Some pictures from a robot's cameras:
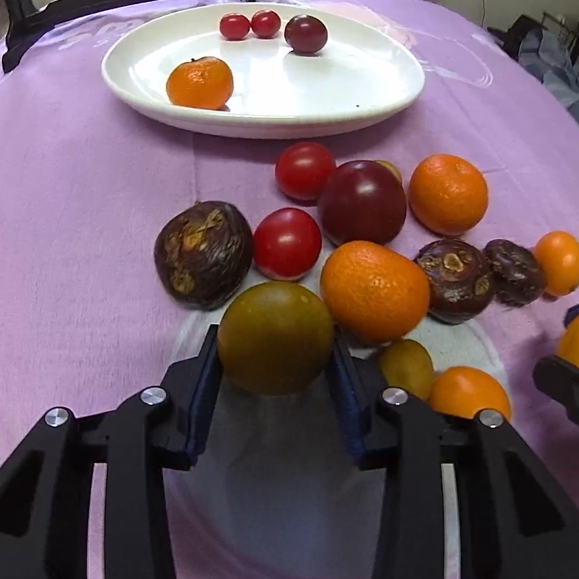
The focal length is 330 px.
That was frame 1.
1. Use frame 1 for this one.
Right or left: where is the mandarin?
left
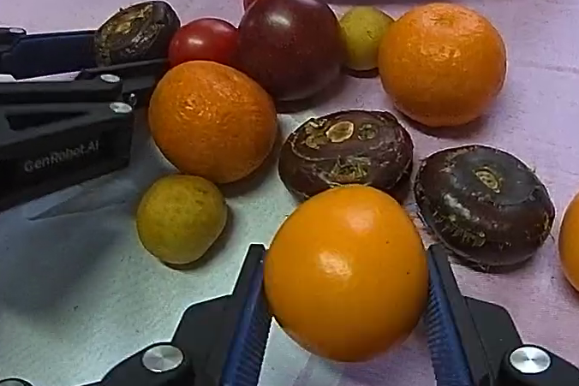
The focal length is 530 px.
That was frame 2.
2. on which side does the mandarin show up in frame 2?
right
